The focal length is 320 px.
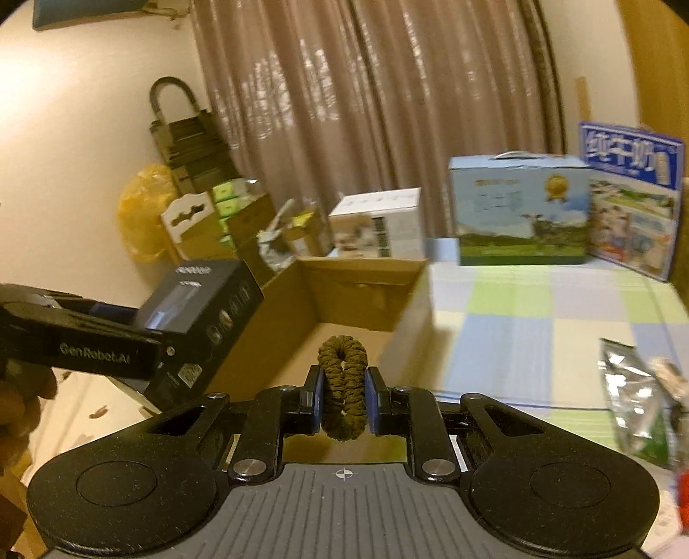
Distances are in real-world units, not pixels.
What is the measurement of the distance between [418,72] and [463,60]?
21.7 cm

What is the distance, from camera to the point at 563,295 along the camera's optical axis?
1.514ft

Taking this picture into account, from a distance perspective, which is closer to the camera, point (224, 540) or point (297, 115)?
point (224, 540)

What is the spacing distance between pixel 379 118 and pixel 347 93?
0.23 metres

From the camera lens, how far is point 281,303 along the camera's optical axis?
1.546 feet

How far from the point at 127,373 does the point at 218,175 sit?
6.508ft

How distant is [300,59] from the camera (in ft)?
4.32

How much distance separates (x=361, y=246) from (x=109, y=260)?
54.85 inches

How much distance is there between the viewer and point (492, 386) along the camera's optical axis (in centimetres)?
36.2

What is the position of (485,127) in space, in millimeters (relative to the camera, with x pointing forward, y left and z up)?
(1202, -635, 762)

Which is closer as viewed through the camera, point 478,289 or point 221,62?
point 478,289

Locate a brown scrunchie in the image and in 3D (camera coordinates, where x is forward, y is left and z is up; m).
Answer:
(343, 379), at (0.129, 0.000, -0.034)

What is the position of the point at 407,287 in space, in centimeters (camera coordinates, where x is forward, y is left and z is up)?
(43.6, -8.6, 1.3)

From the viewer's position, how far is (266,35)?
1.25 metres

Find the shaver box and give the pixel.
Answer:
(202, 310)

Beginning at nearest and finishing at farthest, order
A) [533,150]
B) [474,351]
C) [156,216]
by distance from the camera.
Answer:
1. [474,351]
2. [533,150]
3. [156,216]

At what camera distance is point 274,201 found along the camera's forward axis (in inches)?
73.02

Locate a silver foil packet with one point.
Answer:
(633, 387)

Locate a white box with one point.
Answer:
[379, 224]

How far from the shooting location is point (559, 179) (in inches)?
17.57

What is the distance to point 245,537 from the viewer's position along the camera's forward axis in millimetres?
38

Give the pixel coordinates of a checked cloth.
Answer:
[538, 326]
